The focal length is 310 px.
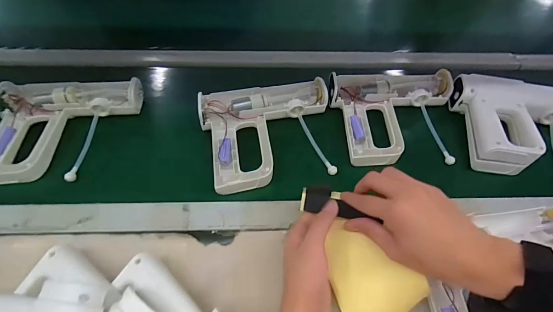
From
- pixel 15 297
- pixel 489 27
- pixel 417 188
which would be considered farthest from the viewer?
pixel 489 27

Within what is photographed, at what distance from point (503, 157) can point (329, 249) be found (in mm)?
300

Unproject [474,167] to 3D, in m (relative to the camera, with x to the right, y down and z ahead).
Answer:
(0.308, 0.018, 0.481)

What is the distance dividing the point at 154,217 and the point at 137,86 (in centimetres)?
23.3

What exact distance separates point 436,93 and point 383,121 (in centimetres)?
12.4

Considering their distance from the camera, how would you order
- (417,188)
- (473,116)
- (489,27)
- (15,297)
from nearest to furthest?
(417,188) → (15,297) → (473,116) → (489,27)

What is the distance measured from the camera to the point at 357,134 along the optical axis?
49.5 centimetres

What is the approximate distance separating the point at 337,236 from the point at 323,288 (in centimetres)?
6.7

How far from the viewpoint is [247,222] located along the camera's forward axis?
1.394 ft

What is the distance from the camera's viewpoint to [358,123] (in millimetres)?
507

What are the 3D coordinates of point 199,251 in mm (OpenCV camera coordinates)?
(-97, 120, 388)

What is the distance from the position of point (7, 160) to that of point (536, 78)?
1.08 meters

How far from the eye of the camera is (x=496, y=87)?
0.53 m

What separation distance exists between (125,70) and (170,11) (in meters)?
0.30

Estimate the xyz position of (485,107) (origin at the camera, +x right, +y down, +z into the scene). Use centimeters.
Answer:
(34.8, -8.1, 51.6)

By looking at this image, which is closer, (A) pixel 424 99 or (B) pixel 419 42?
(A) pixel 424 99

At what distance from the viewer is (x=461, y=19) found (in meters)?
0.94

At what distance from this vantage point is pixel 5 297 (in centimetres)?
33.7

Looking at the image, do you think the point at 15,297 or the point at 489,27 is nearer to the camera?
the point at 15,297

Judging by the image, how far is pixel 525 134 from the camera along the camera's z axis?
0.49m

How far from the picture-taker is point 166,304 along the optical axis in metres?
0.32

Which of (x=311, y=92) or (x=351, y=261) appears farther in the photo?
(x=311, y=92)

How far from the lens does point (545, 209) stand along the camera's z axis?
39.9cm
